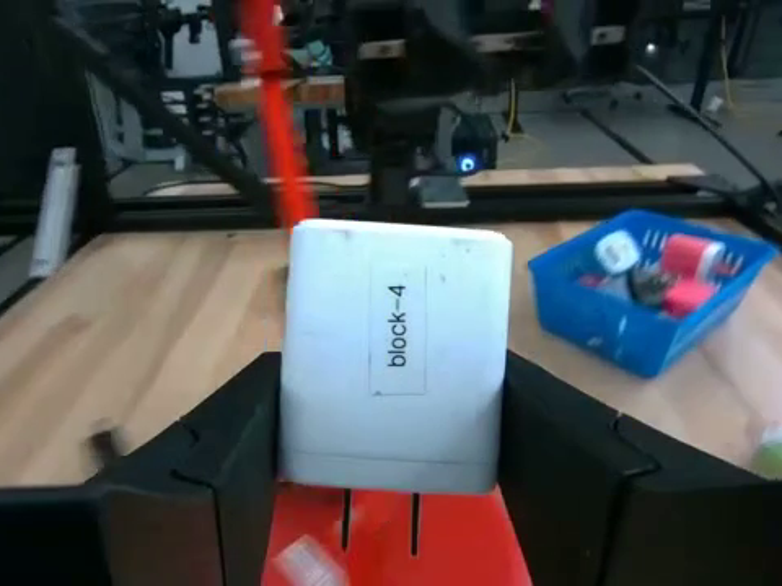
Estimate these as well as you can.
the small charger block near <398, 287>, width
Tell me briefly. Close to 0.036 metres.
What's the range from the camera to the small charger block near <398, 287>? Tell me briefly. Roughly 0.084 metres from the viewpoint.
